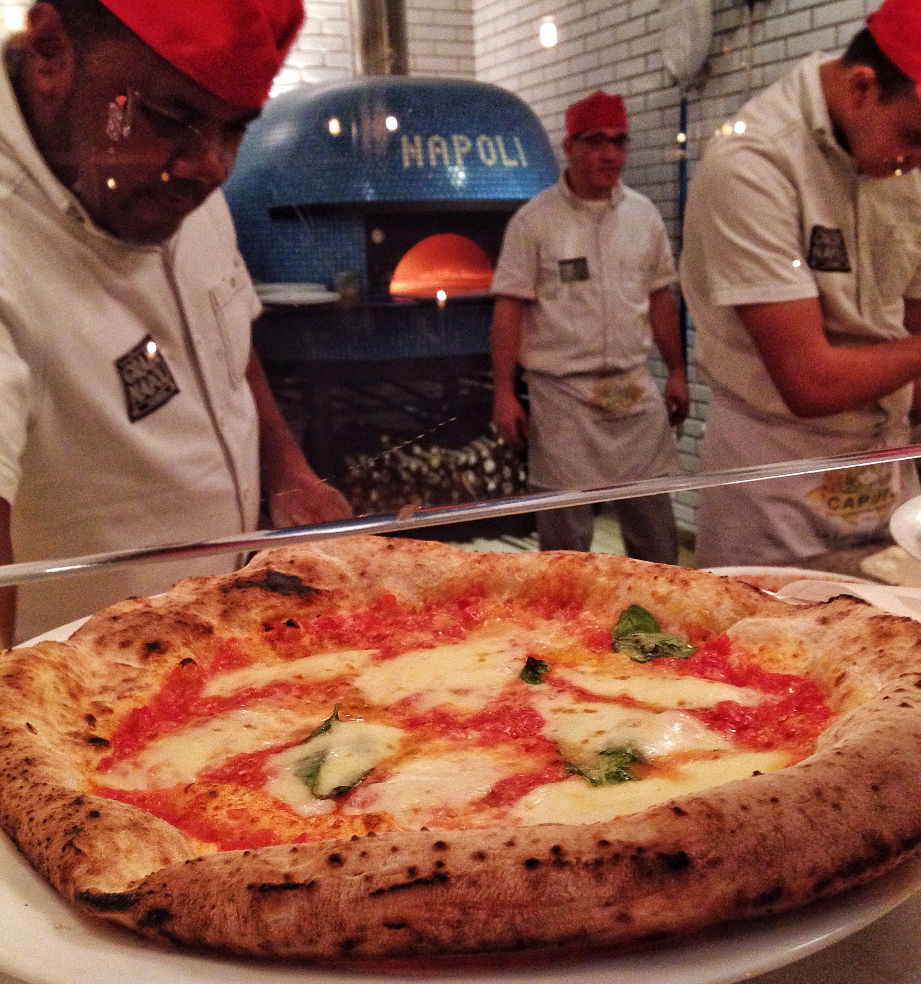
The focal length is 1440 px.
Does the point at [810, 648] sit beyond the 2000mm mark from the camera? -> yes
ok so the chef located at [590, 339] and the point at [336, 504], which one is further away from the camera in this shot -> It's the chef located at [590, 339].
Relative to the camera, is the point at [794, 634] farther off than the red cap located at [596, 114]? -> no
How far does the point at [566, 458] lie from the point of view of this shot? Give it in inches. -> Looks like 192.4in.
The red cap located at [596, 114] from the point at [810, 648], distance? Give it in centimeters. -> About 253.7cm, straight-line.
